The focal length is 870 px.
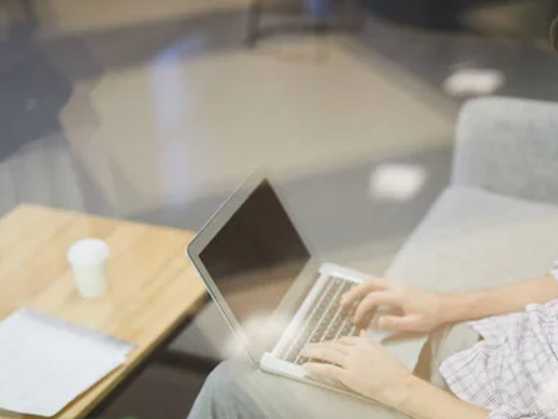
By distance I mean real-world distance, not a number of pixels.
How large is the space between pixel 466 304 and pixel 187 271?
58 centimetres

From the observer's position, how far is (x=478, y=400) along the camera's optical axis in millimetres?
1373

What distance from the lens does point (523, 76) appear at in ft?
11.7

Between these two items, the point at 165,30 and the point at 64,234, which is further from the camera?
the point at 165,30

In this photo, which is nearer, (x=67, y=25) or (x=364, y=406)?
(x=364, y=406)

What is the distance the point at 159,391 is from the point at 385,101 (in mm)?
1822

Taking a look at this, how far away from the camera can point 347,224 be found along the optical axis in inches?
107

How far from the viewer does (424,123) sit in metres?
3.28

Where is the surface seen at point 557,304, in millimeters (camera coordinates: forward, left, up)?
(1407, -460, -156)

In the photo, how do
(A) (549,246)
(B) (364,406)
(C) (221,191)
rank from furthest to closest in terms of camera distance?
(C) (221,191), (A) (549,246), (B) (364,406)

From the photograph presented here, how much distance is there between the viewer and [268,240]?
5.37 ft

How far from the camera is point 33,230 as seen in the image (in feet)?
6.39

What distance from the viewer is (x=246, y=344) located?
4.80 ft

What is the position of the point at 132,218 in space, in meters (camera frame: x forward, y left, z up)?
(2.72, 0.45, -0.03)

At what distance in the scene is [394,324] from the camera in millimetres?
1556

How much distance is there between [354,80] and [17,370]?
7.86ft

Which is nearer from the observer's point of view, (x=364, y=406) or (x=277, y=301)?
(x=364, y=406)

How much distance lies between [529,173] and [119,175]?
1463mm

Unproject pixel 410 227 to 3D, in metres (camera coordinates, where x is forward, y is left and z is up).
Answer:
(2.69, -0.41, -0.06)

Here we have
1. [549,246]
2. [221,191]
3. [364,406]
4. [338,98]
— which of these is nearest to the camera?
[364,406]

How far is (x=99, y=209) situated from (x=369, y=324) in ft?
3.67

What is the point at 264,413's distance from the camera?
1360 mm

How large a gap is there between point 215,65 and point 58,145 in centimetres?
106
